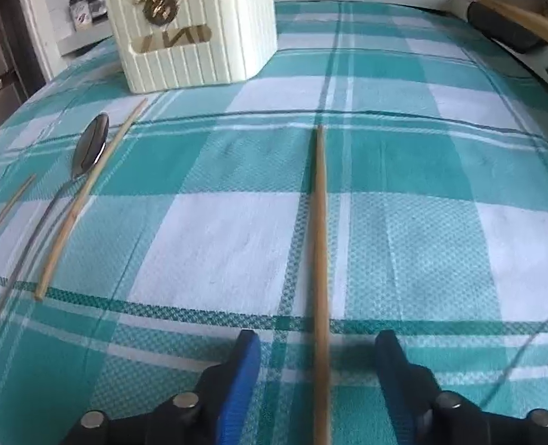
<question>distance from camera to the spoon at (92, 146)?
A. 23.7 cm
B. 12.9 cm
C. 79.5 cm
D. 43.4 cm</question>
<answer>A. 23.7 cm</answer>
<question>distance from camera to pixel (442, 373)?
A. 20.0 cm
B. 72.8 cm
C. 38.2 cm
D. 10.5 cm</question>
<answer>D. 10.5 cm</answer>
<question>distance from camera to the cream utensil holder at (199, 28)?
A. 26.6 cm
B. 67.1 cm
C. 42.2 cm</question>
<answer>A. 26.6 cm</answer>
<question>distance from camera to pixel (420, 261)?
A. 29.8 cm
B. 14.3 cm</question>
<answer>B. 14.3 cm</answer>
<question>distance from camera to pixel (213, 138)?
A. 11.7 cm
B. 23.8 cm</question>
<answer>B. 23.8 cm</answer>
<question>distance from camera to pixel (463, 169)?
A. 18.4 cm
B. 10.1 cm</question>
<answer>A. 18.4 cm</answer>
